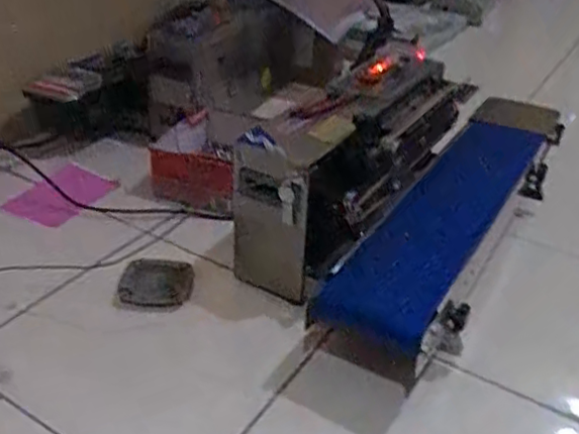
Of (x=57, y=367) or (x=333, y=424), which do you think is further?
(x=57, y=367)

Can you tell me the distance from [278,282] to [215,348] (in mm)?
199

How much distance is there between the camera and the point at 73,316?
99.2 cm

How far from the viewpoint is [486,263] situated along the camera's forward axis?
110.7cm

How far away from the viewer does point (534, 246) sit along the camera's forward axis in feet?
3.93

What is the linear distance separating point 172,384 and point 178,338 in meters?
0.08

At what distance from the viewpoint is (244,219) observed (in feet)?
3.32

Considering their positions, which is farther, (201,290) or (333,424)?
(201,290)

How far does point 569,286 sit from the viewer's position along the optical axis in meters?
1.11

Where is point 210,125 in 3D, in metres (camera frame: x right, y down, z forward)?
(-0.209, -0.243, 1.670)

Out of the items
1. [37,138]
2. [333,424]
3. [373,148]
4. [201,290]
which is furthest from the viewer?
[37,138]

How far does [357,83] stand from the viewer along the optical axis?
45.70 inches

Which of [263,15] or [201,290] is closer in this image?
[201,290]

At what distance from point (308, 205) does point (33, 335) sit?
0.47 m

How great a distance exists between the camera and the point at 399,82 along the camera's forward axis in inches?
46.77

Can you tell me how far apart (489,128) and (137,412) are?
77.7 centimetres

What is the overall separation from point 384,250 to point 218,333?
320mm

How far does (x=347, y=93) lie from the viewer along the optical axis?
43.31 inches

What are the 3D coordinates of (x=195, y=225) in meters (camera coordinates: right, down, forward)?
(-0.179, 0.016, 1.197)

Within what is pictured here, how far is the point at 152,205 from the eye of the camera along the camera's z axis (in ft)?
4.25

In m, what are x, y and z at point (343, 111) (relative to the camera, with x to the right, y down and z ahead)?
(0.091, -0.180, 1.087)

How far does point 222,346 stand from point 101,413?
0.23m

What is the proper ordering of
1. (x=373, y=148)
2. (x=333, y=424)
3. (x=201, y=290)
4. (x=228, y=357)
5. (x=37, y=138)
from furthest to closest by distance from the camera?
(x=37, y=138)
(x=201, y=290)
(x=228, y=357)
(x=373, y=148)
(x=333, y=424)
